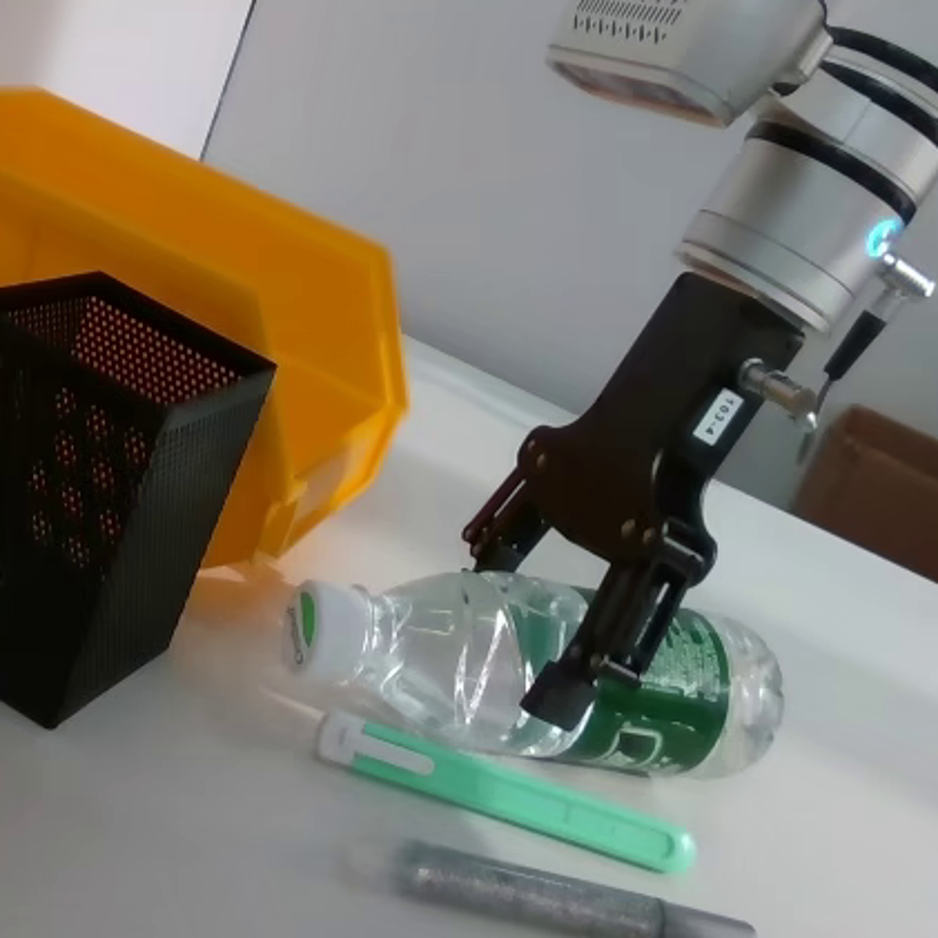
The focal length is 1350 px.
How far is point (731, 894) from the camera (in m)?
0.441
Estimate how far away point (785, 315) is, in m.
0.411
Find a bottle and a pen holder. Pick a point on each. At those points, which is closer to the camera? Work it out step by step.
Bottle: at (451, 649), depth ≈ 44.0 cm
Pen holder: at (94, 415), depth ≈ 36.3 cm
Compare the depths: 36.3 < 44.0
Closer to the camera: pen holder
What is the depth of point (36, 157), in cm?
59.8
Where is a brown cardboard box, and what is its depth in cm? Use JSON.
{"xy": [885, 486], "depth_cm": 249.0}
